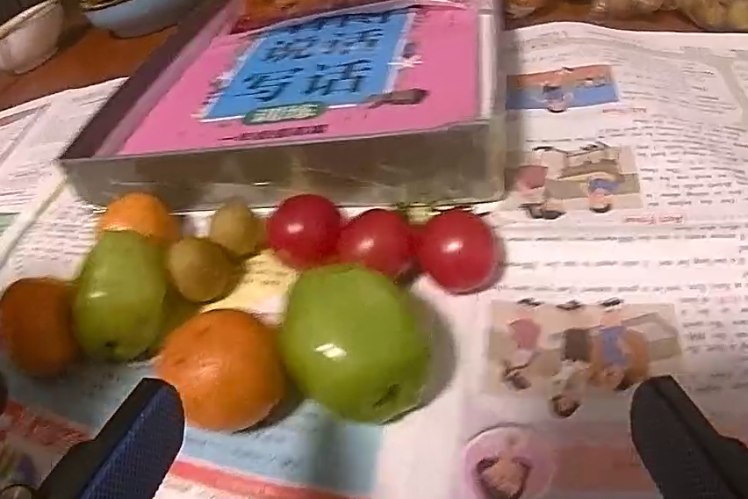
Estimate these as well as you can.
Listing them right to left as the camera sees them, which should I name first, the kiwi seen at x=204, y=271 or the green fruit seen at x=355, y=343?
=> The green fruit.
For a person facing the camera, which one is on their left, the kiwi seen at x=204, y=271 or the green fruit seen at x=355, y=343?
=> The green fruit.
